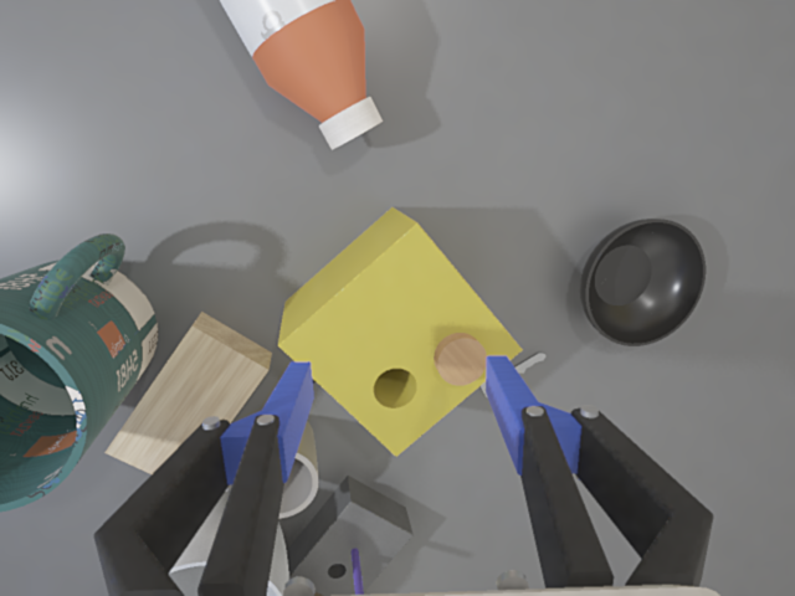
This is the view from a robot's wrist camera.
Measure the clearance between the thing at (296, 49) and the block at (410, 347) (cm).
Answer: around 4.6 centimeters
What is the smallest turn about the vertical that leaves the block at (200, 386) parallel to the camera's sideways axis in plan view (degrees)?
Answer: around 53°
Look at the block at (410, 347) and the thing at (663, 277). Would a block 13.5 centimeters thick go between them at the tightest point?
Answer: no
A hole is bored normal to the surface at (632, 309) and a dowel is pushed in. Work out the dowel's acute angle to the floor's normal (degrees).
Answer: around 30°
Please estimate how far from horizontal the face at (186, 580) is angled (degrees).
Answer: around 75°
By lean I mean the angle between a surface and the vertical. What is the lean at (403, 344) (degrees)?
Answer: around 90°
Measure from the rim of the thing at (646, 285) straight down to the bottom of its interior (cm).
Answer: around 2.4 centimeters
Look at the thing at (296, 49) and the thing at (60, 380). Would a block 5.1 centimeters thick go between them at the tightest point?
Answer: yes
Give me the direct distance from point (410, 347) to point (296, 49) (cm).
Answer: around 14.5 centimeters
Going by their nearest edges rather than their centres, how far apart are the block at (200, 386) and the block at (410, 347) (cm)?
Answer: around 2.9 centimeters
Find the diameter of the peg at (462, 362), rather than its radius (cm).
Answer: around 2.5 centimeters
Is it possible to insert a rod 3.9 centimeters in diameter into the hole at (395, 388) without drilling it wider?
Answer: no
